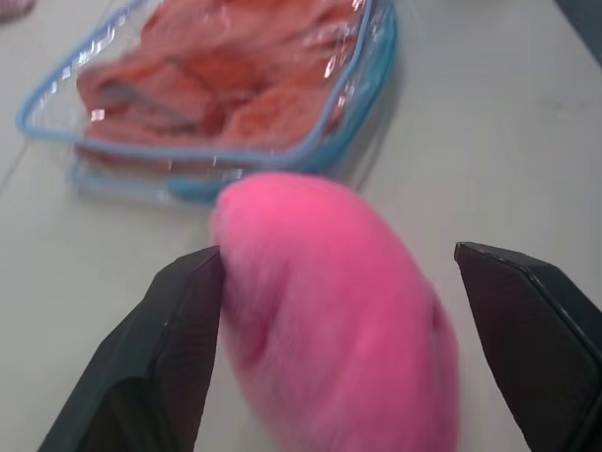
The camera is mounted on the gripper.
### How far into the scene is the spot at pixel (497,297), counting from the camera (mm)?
Roughly 81 millimeters

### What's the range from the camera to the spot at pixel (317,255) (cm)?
Roughly 8 centimeters

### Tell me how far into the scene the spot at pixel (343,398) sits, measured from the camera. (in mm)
Roughly 73 millimeters

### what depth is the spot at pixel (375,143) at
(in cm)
Roughly 23 centimeters

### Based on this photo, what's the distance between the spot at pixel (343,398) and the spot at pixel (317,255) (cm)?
Roughly 3 centimeters

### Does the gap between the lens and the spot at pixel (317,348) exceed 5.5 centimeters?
Yes

